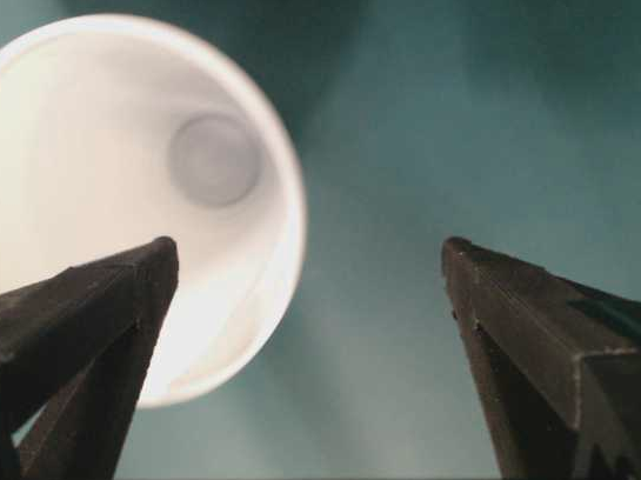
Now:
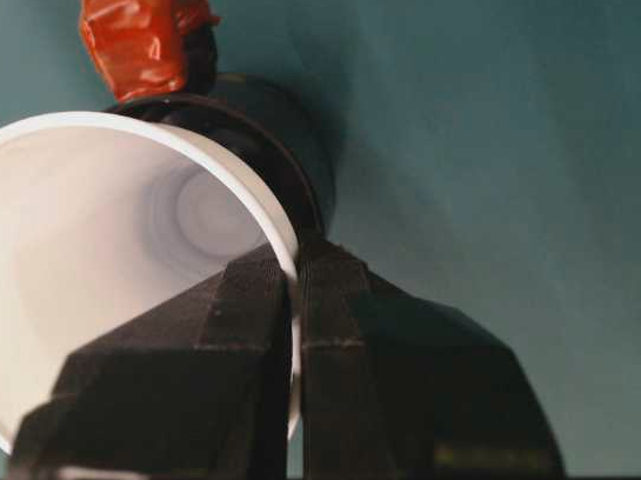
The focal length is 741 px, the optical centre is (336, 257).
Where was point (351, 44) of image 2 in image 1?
out of view
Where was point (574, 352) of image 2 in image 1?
[510, 72]
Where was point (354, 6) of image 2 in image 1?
out of view
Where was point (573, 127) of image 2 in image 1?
out of view
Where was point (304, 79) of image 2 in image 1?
out of view
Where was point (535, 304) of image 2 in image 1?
[457, 8]
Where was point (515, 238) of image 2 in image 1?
out of view
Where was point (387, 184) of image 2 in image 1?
out of view
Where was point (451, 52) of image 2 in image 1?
out of view
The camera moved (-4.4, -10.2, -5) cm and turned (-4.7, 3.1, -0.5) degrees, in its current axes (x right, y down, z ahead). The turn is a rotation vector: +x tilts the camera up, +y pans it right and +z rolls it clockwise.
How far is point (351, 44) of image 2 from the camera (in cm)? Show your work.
Same point in image 1: out of view, so can't triangulate
Estimated depth ≈ 22.5 cm
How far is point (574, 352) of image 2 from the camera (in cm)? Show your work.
Same point in image 1: (510, 72)
Lens distortion: small
Without the rotation = (510, 72) rotated by (4.7, -3.1, 0.5) degrees = (474, 10)
Shift in y = 10 - 352 = -342 px
Pixels from centre = 10 - 257 = -247 px
Depth = (focal length · move down - pixels from centre · move ahead) / shift = (741 · (-10.2) - (-247) · (-5)) / (-342) = (-7558.2 - 1235) / (-342) = -8793.2 / (-342) = 25.7 cm
